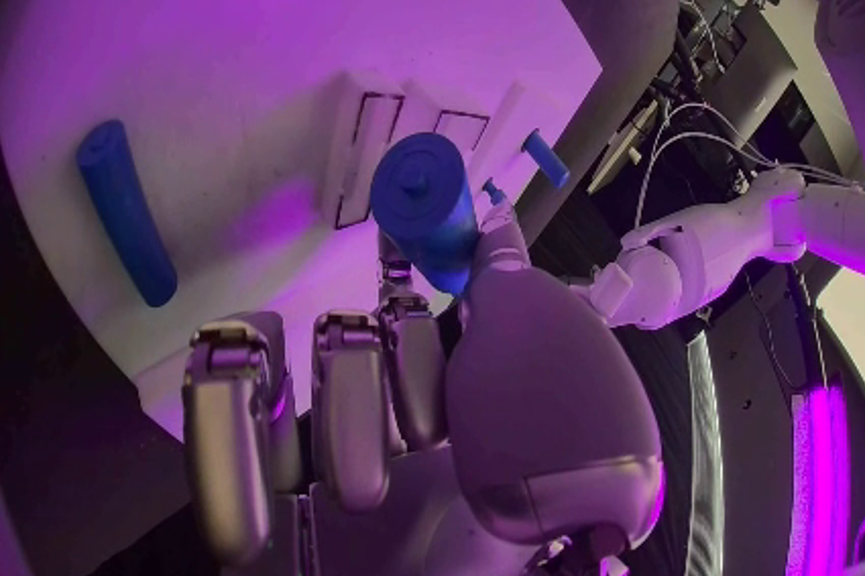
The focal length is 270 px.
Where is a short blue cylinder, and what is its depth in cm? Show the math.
Location: (546, 157)
Endpoints: (527, 137), (565, 182)
Apparent size = √((565 - 527)² + (182 - 137)²) = 59 px
True size ≈ 4.2 cm
Depth = focal length × true size / apparent size = 270 × 4.2 / 59 = 19.2 cm
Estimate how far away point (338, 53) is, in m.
0.074
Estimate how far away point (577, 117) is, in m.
0.282
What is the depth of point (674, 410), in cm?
148.3
